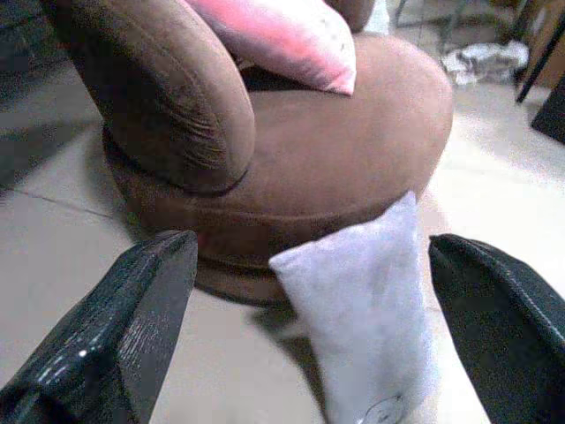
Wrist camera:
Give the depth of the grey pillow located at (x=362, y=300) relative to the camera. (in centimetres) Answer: 54.5 cm
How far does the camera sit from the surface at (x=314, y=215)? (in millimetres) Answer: 570 mm
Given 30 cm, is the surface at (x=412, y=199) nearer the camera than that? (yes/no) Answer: no
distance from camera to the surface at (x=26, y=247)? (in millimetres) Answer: 904 mm
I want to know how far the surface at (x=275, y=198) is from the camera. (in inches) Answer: 22.5 in
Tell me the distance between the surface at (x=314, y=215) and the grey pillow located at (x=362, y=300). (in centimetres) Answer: 14.9 cm
